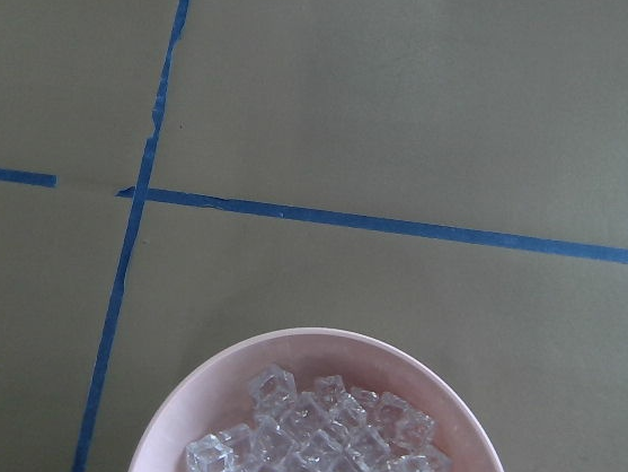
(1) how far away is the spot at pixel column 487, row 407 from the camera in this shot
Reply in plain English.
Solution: Along the camera's viewing axis, the spot at pixel column 487, row 407 is 0.357 meters out.
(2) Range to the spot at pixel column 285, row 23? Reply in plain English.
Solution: In camera coordinates, the spot at pixel column 285, row 23 has a depth of 0.423 meters.
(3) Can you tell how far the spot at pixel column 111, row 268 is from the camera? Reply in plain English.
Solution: The depth of the spot at pixel column 111, row 268 is 0.400 meters.
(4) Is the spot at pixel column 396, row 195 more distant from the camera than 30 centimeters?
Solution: Yes
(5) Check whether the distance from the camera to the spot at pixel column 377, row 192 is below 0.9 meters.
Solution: Yes
